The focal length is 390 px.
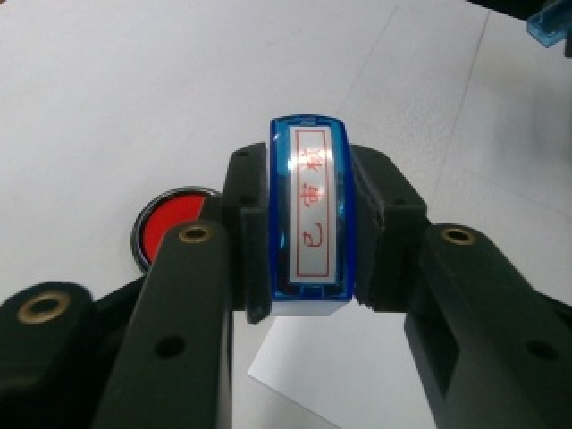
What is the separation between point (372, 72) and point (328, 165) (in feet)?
0.904

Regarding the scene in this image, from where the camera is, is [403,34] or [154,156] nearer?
[154,156]

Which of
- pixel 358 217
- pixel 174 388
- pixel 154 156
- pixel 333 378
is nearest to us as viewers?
pixel 174 388

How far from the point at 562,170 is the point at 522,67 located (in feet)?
0.422

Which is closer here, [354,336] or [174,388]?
[174,388]

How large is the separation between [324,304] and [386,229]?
1.20 inches

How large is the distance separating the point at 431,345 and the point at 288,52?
316 mm

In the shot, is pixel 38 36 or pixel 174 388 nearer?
pixel 174 388

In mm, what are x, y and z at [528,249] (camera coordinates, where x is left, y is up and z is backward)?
(-169, -24, -273)

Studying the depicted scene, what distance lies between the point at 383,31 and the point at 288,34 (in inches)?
3.86

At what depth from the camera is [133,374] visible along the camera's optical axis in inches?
1.92

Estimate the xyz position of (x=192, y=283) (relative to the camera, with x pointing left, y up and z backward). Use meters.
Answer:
(0.016, -0.012, -0.065)

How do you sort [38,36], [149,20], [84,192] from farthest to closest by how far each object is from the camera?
[149,20], [38,36], [84,192]

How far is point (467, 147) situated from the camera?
1.035ft

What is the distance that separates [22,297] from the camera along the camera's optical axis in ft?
0.201

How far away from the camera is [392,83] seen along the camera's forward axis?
0.342 m

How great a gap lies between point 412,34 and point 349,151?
0.337 metres

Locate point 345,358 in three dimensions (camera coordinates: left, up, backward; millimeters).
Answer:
(-33, -79, -214)

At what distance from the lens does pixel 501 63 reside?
1.253 feet

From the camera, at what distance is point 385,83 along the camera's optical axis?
0.341 m

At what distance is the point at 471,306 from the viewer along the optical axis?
6.1 centimetres

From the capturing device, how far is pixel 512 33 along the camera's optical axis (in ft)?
1.354

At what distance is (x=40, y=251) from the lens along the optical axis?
218mm
